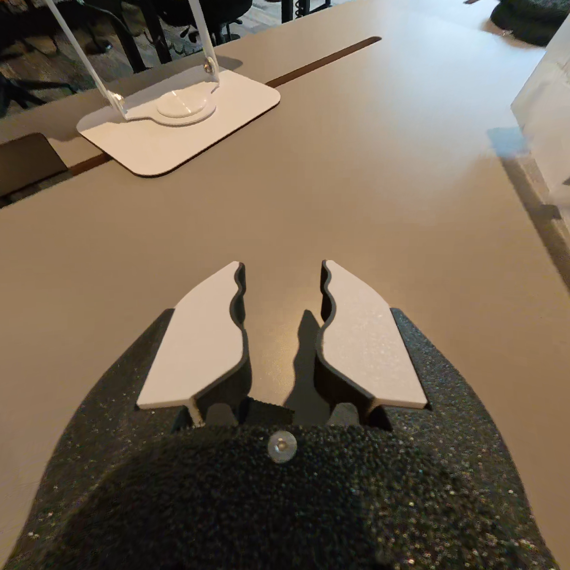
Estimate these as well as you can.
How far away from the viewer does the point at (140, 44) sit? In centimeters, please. 229 centimeters
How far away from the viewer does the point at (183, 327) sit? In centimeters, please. 8 centimeters
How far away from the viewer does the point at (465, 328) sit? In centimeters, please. 18 centimeters
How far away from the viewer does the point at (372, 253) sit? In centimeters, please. 21 centimeters
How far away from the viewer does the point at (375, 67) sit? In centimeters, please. 37 centimeters
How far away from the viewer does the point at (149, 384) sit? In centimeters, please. 6 centimeters
